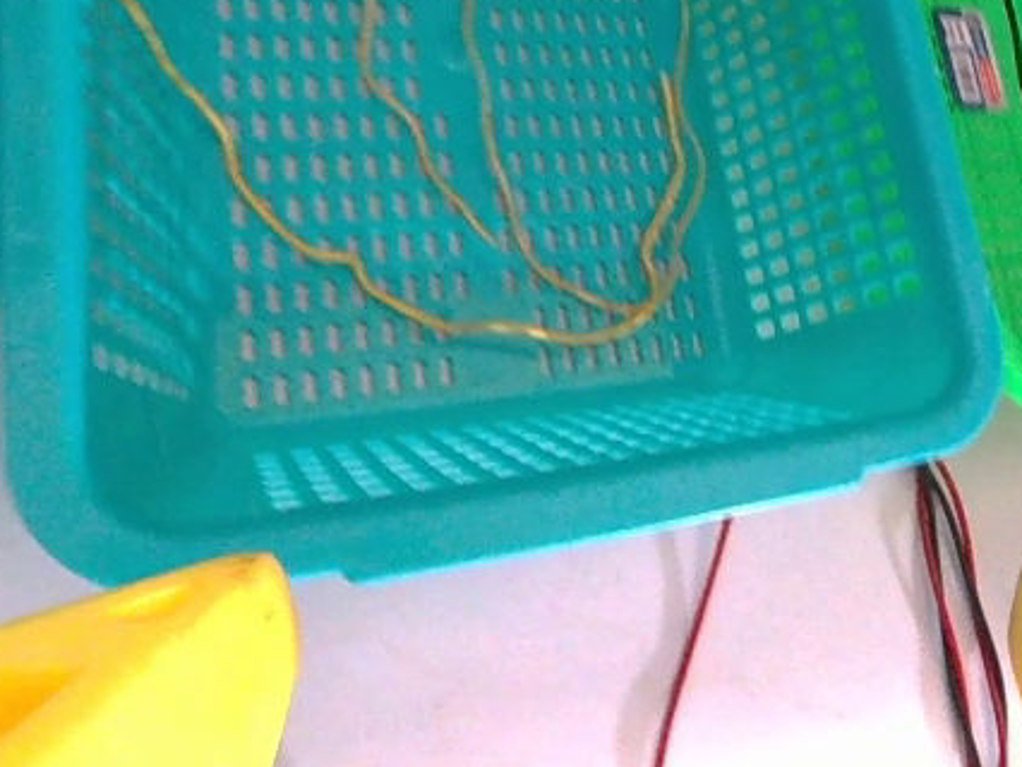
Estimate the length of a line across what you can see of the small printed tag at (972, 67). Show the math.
Real size ~ 5.4 cm
Edges: (958, 9), (983, 112)
Size in the image = sqrt((983 - 958)**2 + (112 - 9)**2) = 106 px
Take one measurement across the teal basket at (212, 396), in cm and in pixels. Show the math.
Real size ~ 26.0 cm
Edges: (6, 130), (947, 122)
Size in the image = sqrt((947 - 6)**2 + (130 - 122)**2) = 941 px
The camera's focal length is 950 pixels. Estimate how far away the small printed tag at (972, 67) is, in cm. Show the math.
Depth = focal length * real size / size in the image = 950 * 5.4 / 106 = 48.4 cm
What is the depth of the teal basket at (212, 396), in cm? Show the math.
Depth = focal length * real size / size in the image = 950 * 26.0 / 941 = 26.2 cm
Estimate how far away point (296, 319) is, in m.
0.308
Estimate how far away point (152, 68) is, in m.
0.282
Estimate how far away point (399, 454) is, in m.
0.273
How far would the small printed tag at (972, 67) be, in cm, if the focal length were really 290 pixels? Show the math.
Depth = focal length * real size / size in the image = 290 * 5.4 / 106 = 14.8 cm
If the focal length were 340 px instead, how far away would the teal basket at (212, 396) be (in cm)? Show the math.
Depth = focal length * real size / size in the image = 340 * 26.0 / 941 = 9.4 cm
